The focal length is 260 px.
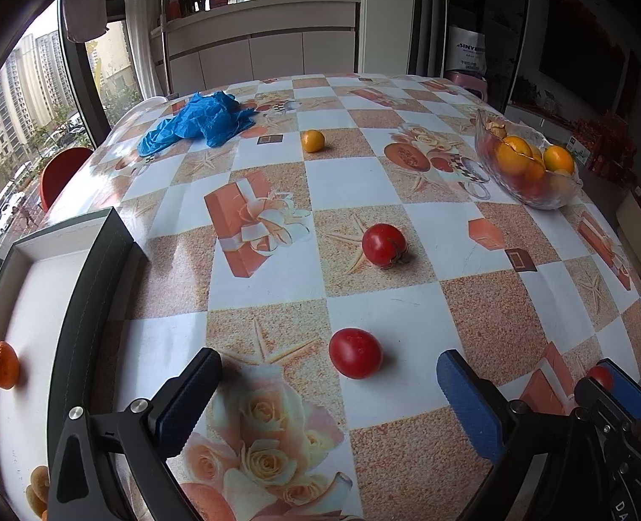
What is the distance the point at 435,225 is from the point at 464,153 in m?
0.139

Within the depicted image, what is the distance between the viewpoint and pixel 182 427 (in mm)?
66

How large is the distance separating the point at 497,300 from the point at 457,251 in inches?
1.57

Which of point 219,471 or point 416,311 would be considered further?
point 416,311

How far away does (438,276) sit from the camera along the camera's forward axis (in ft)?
0.449

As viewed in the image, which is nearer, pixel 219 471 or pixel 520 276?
pixel 219 471

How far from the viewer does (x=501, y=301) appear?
0.125m

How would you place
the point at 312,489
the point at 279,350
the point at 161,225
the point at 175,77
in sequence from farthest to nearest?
the point at 175,77 > the point at 161,225 > the point at 279,350 > the point at 312,489

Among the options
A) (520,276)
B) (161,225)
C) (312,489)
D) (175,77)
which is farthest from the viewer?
(175,77)

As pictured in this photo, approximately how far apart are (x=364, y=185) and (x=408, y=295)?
9.6 centimetres

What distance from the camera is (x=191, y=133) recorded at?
9.86 inches

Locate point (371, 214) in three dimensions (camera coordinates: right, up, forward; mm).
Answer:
(34, 31, 169)

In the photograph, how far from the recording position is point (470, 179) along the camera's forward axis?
19.9 centimetres

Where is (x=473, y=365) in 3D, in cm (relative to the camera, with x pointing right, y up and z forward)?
(7.5, -5.0, 10.4)

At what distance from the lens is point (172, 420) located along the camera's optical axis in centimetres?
6.1

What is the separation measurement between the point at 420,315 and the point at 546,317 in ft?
0.302

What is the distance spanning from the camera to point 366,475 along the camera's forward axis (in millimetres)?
79

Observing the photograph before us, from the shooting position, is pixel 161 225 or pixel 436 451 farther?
pixel 161 225

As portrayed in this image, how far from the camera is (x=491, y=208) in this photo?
6.90 inches

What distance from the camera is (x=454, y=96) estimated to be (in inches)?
14.35

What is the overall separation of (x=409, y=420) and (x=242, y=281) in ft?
0.360

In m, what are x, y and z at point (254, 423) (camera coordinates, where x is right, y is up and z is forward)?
(-0.029, -0.069, 0.094)

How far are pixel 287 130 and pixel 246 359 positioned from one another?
0.233 m
